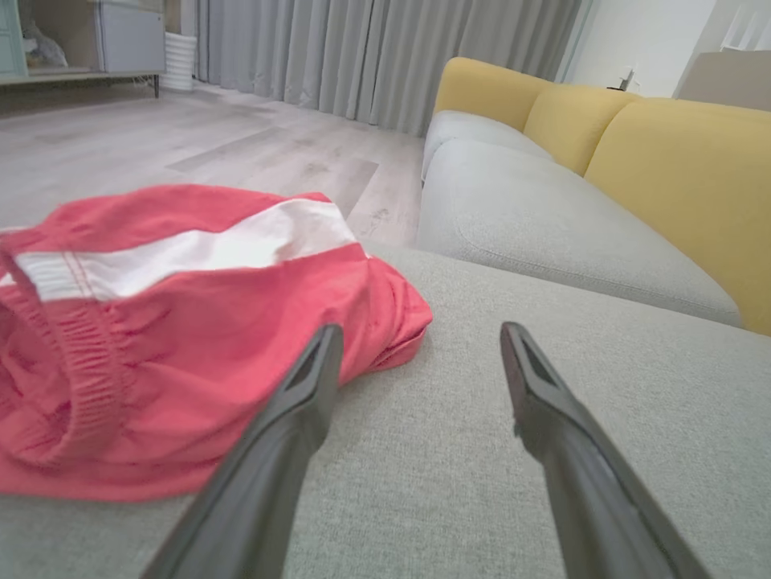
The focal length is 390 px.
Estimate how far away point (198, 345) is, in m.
0.176
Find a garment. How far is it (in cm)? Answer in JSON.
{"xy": [131, 338], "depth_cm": 15.1}
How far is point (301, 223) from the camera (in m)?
0.237
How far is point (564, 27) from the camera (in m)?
3.137
